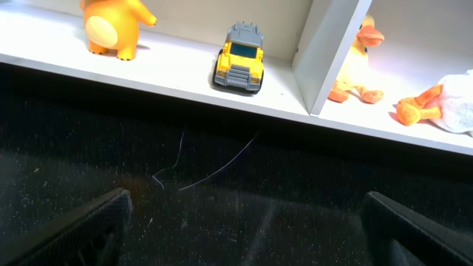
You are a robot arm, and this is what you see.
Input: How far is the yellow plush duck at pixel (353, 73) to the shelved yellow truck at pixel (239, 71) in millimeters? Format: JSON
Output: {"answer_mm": 181}
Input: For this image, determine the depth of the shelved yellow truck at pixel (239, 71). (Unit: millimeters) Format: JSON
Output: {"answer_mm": 279}
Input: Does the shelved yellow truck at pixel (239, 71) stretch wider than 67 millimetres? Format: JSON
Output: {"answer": false}
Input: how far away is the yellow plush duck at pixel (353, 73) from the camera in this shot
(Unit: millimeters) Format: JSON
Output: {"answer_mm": 345}
